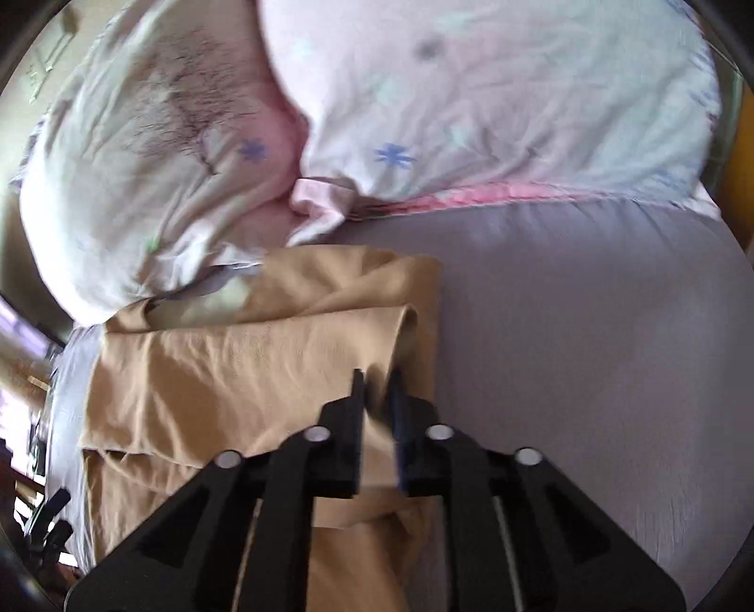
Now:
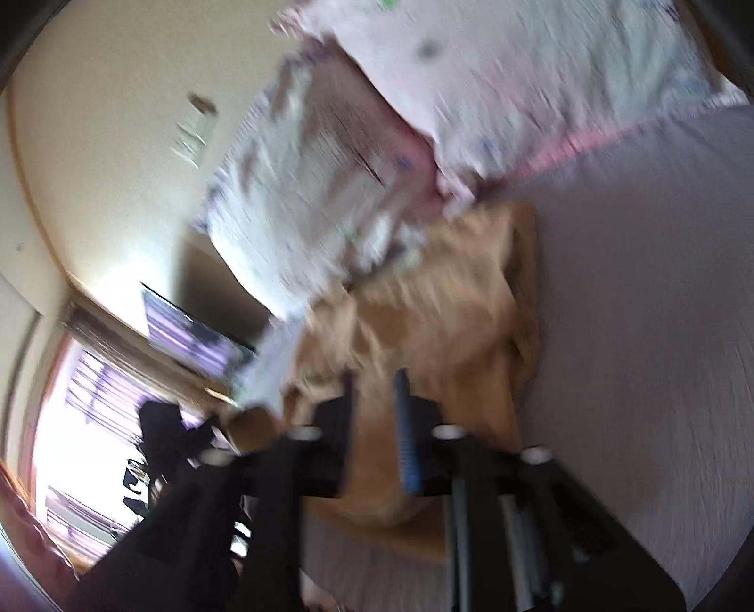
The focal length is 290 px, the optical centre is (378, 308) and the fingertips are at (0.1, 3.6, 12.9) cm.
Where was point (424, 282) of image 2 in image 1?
[248, 350]
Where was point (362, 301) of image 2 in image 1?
[157, 354]
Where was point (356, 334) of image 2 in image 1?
[150, 410]
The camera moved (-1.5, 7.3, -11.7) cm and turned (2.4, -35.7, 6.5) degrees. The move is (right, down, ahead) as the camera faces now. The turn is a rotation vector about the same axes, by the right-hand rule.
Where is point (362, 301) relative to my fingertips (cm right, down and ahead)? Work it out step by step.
Match in image 1: (157, 354)
Lens distortion: too large to triangulate
Depth ≈ 39.4 cm
Right of the camera = (x − centre x) × depth / focal length = (362 − 378) × 39.4 / 290 = -2.2 cm
Down from the camera = (y − centre y) × depth / focal length = (301 − 308) × 39.4 / 290 = -1.0 cm
Offset = (right, down, depth) − fingertips = (-2.2, -1.0, 39.4) − (0.1, 3.6, 12.9) = (-2.3, -4.6, 26.5) cm
Between the fingers? no
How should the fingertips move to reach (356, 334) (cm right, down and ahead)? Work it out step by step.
Match in image 1: (150, 410)
Lens distortion: too large to triangulate
Depth ≈ 35.0 cm
Right of the camera = (x − centre x) × depth / focal length = (356 − 378) × 35.0 / 290 = -2.7 cm
Down from the camera = (y − centre y) × depth / focal length = (334 − 308) × 35.0 / 290 = 3.1 cm
Offset = (right, down, depth) − fingertips = (-2.7, 3.1, 35.0) − (0.1, 3.6, 12.9) = (-2.8, -0.5, 22.1) cm
Between the fingers? no
